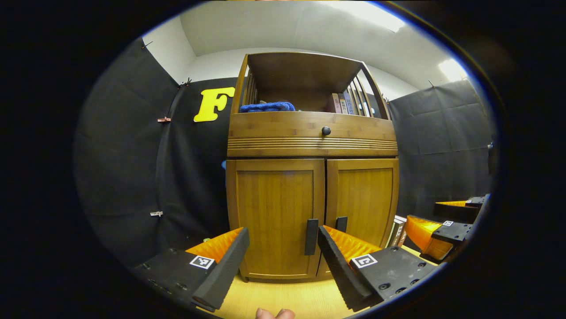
Estimate, in the real 3D scene, the distance from the dark vertical handle seen at (311, 236) to the round knob seen at (326, 130). Round it. 36cm
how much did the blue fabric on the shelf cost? Can't tell from the photo.
For the dark vertical handle seen at (311, 236) and the blue cloth seen at (267, 107), whose distance to the camera is larger? The blue cloth
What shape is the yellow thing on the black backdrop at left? It's shaped like a capital letter F.
How much larger is the depth of the surface at (202, 73) than that of the round knob seen at (326, 130)? Round it. 52cm
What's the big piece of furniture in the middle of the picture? It's a wooden cabinet with two doors, a drawer and an open shelf on top.
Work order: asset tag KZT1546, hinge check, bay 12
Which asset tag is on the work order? The asset tag is KZT1546.
